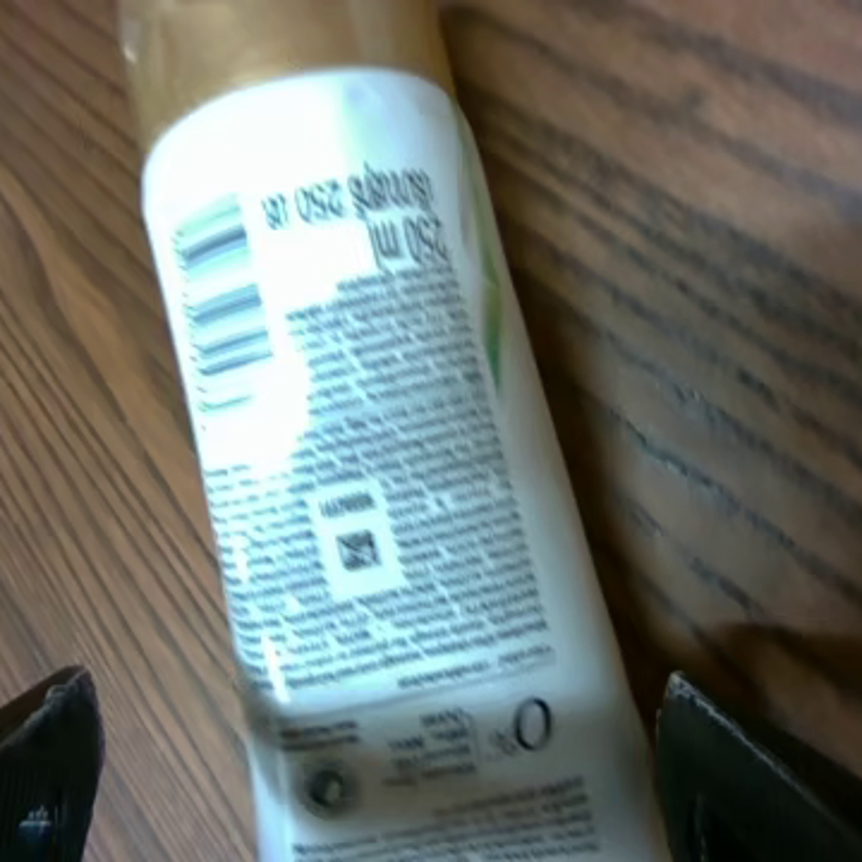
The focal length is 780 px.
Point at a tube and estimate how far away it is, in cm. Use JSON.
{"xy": [446, 741], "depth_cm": 9.1}
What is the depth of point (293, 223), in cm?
9.8
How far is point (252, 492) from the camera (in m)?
0.099
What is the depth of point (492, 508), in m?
0.095
